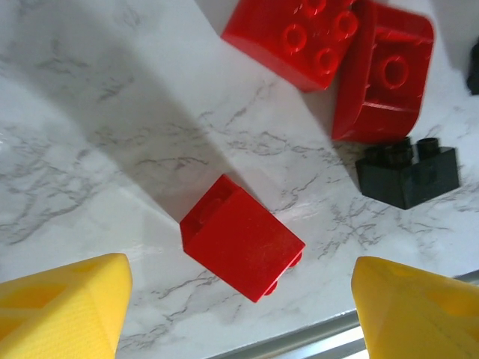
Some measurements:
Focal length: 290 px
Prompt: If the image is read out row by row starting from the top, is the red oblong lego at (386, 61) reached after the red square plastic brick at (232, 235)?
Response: No.

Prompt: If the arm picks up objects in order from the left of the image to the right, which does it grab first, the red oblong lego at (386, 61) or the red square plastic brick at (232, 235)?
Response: The red square plastic brick.

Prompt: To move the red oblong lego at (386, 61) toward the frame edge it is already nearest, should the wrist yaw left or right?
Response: Left.

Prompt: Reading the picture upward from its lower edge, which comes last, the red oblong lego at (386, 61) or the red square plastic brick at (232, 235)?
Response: The red oblong lego.

